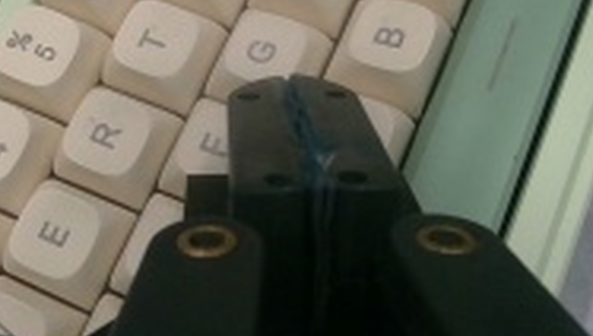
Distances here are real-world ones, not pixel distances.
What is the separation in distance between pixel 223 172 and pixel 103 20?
0.043m

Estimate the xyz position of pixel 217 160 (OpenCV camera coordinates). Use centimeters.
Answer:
(-1.3, -0.1, 11.0)

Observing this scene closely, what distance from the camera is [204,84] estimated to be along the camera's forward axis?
12.2 centimetres

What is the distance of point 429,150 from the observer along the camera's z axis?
0.111m

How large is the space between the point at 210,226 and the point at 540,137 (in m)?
0.064

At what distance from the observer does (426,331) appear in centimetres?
6.9

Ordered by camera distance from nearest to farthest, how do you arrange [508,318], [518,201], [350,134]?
[508,318]
[350,134]
[518,201]

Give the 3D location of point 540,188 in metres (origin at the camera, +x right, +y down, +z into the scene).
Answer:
(0.039, 0.003, 0.114)

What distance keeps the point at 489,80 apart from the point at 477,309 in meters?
0.055

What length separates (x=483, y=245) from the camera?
78mm

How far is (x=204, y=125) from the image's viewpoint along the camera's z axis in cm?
11.5

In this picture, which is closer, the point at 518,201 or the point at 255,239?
the point at 255,239

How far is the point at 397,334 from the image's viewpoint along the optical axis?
0.081 m

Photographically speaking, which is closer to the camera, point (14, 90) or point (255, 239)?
point (255, 239)

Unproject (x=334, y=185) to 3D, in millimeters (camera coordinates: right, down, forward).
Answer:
(4, 2, 82)

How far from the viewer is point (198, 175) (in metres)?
0.098

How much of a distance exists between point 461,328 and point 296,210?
2.6 cm

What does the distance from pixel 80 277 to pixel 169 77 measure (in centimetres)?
3.7

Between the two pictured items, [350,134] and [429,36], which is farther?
[429,36]

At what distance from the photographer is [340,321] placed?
3.43 inches

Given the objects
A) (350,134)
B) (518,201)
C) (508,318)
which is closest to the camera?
(508,318)

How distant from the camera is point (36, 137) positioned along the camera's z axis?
115 mm
